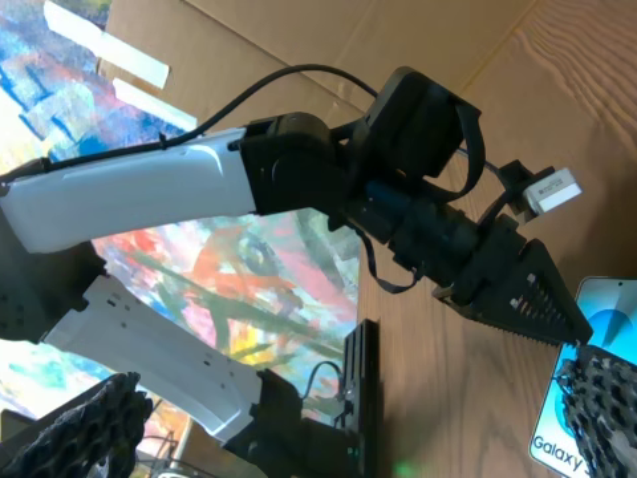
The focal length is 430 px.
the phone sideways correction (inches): right by 7.9
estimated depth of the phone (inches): 11.8
